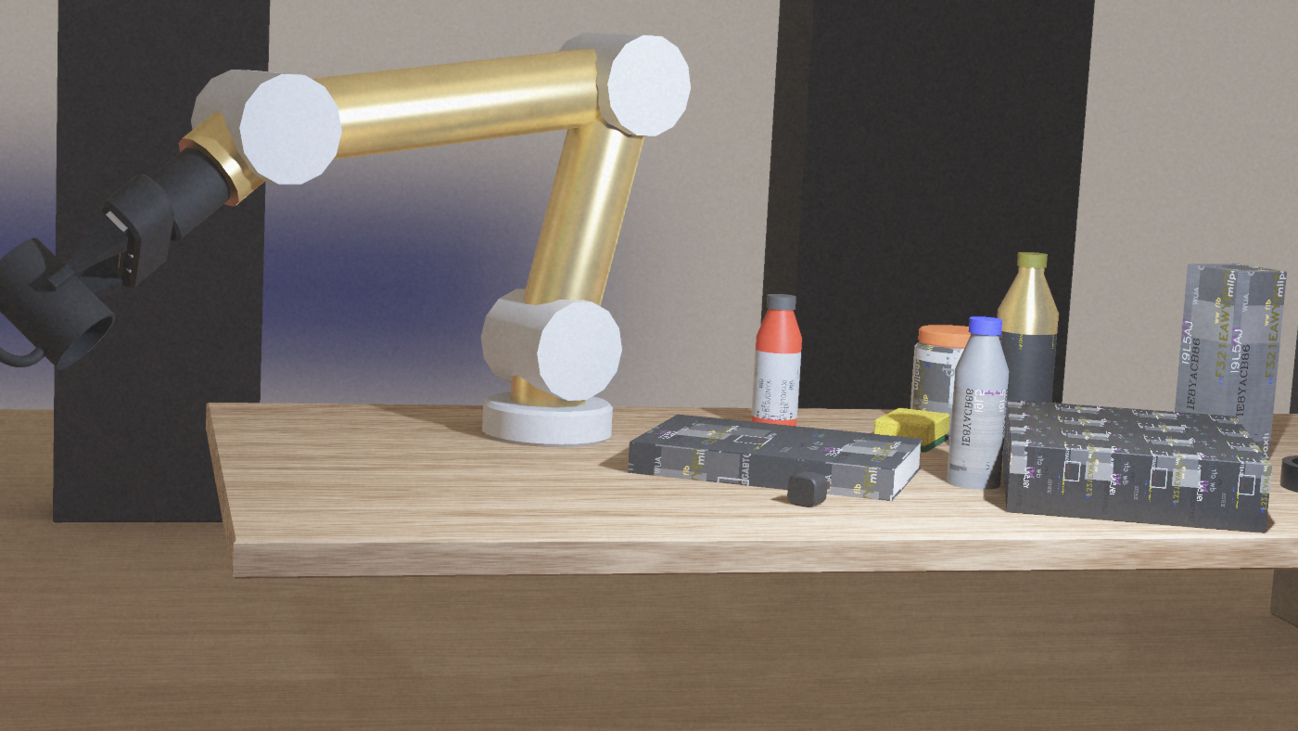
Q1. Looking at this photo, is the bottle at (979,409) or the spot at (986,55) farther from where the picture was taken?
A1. The spot at (986,55).

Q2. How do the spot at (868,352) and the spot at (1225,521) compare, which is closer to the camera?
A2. I'd say the spot at (1225,521).

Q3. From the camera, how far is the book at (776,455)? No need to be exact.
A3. It's about 191 centimeters away.

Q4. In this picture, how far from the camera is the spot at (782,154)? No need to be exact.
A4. Roughly 505 centimeters from the viewpoint.

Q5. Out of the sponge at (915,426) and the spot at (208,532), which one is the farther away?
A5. The spot at (208,532) is further.

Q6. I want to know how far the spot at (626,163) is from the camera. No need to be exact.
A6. Maybe 207 centimeters.

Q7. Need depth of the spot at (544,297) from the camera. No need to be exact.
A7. 206 centimeters from the camera.

